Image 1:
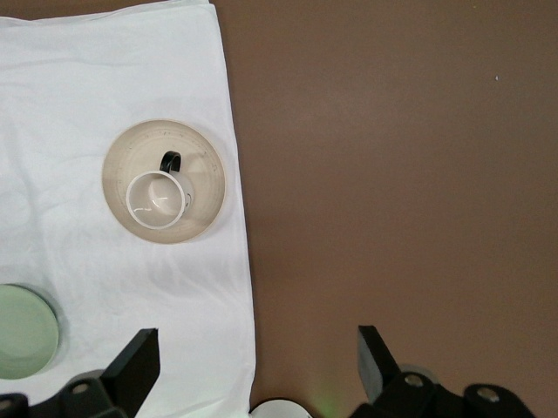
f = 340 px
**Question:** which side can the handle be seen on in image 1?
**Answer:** Left

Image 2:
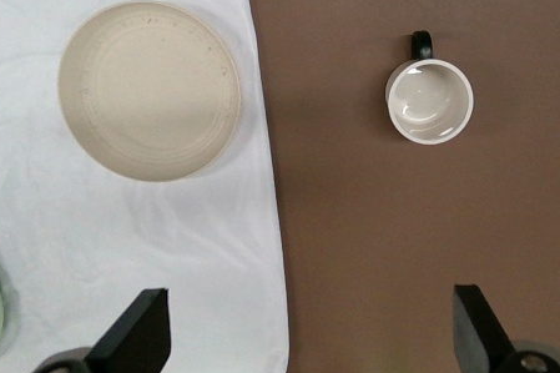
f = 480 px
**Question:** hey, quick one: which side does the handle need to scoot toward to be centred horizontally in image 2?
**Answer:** Left

